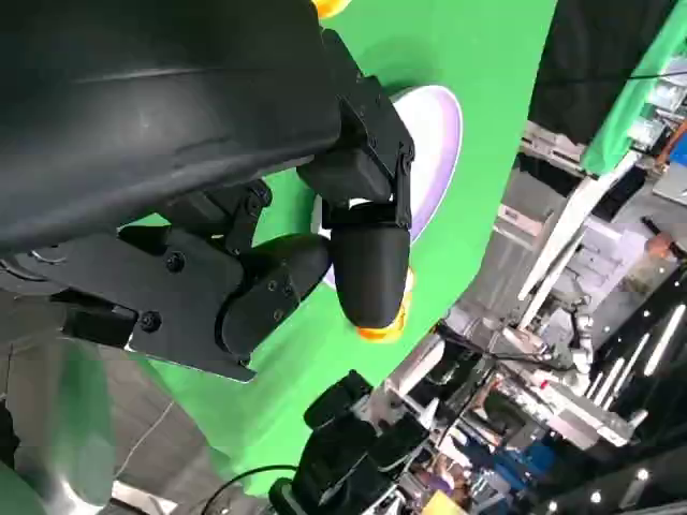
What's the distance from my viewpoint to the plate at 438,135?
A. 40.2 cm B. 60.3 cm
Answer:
A
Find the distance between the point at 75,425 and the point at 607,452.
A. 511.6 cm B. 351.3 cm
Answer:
A
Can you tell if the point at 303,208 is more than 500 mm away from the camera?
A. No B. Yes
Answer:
A
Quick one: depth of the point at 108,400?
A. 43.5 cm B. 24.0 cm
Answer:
A
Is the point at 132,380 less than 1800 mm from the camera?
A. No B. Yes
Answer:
B
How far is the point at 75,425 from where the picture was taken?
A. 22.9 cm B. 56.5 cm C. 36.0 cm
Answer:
C
